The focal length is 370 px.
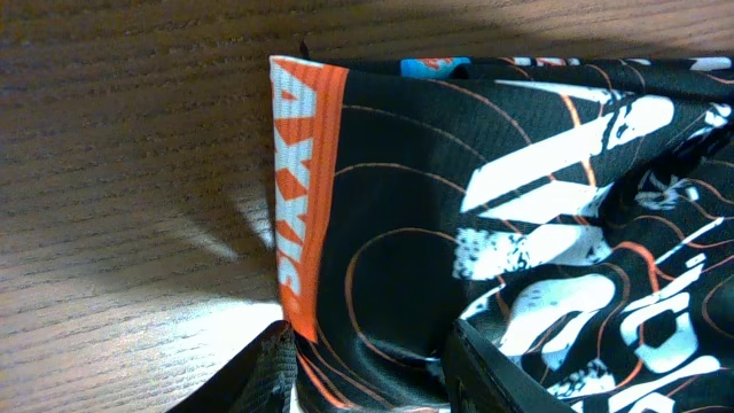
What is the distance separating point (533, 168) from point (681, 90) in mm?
49

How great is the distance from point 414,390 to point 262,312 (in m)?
0.046

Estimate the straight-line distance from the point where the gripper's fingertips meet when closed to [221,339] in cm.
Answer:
4.2

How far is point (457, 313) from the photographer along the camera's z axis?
0.092 metres

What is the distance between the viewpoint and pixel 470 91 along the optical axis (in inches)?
2.93

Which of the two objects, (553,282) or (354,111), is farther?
(553,282)

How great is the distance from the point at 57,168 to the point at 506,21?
107 millimetres

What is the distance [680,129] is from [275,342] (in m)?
0.113

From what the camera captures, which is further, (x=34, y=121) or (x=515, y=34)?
(x=515, y=34)

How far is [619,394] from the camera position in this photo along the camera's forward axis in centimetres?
11.9

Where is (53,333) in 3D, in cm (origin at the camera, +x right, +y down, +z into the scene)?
(-7.7, 3.1, 9.0)

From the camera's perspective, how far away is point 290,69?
7.1 centimetres

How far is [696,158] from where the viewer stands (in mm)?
102

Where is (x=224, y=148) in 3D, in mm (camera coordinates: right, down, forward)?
(-33, -13, 85)

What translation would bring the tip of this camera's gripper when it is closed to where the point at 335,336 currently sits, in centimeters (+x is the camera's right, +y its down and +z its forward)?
(-0.7, -0.3, -0.7)

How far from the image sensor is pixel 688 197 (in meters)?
0.102

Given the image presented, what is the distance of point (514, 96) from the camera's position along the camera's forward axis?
0.252ft

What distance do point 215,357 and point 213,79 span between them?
76 millimetres

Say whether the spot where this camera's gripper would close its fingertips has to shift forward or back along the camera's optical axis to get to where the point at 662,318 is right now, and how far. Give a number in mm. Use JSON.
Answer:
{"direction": "forward", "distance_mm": 22}

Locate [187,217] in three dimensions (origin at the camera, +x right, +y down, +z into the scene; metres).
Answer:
(-0.043, 0.003, 0.088)

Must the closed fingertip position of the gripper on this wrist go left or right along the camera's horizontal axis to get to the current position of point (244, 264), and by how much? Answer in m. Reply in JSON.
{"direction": "left", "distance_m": 0.032}

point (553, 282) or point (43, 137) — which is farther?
point (553, 282)

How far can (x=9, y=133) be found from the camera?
72 millimetres

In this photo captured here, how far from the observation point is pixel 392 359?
0.092 m
